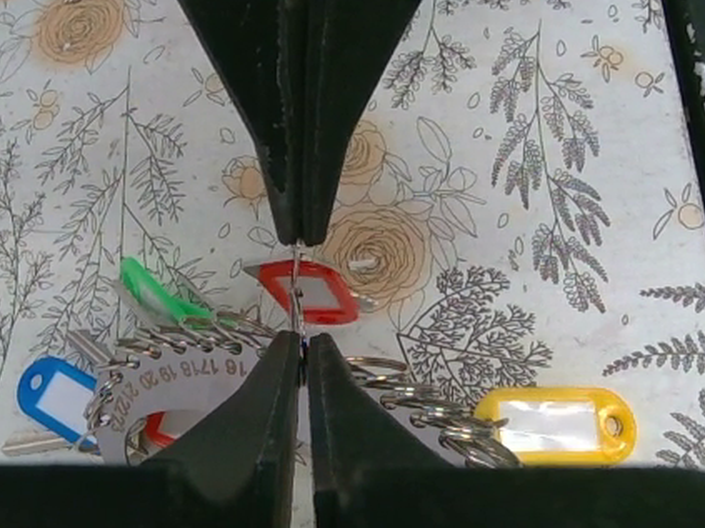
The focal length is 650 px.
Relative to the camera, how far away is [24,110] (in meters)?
0.27

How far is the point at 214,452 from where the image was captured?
81 mm

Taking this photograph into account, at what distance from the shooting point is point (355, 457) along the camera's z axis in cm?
8.0

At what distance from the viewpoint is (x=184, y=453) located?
80 millimetres

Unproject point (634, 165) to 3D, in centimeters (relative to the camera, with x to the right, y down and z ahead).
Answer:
(9.2, -3.2, 21.8)

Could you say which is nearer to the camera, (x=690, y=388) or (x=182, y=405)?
(x=182, y=405)

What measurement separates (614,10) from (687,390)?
0.445 ft

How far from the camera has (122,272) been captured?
0.23 metres

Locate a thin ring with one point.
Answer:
[297,298]

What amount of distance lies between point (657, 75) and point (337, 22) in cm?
16.8

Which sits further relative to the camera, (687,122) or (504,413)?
(687,122)

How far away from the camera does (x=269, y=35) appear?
4.01 inches

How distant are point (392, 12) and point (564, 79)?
15.0 cm

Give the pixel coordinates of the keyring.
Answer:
(150, 385)

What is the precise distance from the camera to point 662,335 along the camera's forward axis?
19.9 cm

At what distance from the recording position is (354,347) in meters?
0.21

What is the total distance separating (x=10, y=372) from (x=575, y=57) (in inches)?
9.17

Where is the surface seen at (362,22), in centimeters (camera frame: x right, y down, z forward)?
(0.1, -3.8, 10.1)

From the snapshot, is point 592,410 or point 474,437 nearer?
point 474,437
